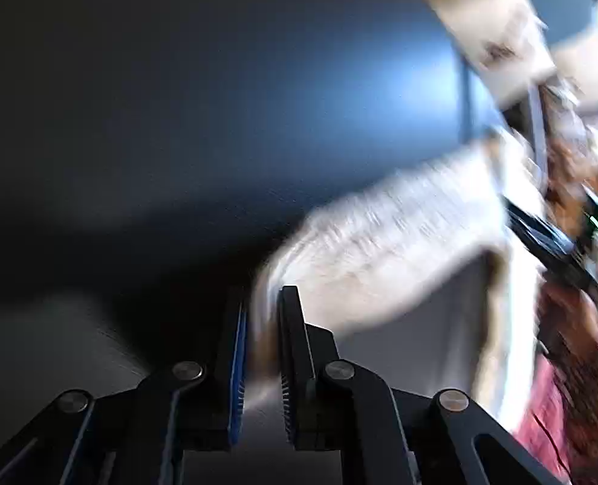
**The point at (292, 18) vs the point at (111, 31): is the first one farther from the camera? Return JSON.**
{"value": true}

**Let me check the distance from the point at (195, 270) to the point at (292, 18). Report lengths in centimeters. Return JSON.**
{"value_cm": 19.0}

**how far is it the point at (216, 226) to the point at (126, 202)
Report lengths in centimeters. Return JSON.**
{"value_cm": 5.2}

**How far is the point at (104, 9) located from the point at (247, 99) in centimeters? Return JSON.**
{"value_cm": 10.1}

**Which is the more distant of the point at (195, 270) and the point at (126, 202)? Return JSON.**
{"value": "point at (195, 270)"}

**From the camera, how far is the point at (216, 226) in centimeters? Return JSON.**
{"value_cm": 19.9}

**farther from camera: the point at (104, 9) or the point at (247, 99)? Return JSON.**
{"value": "point at (247, 99)"}

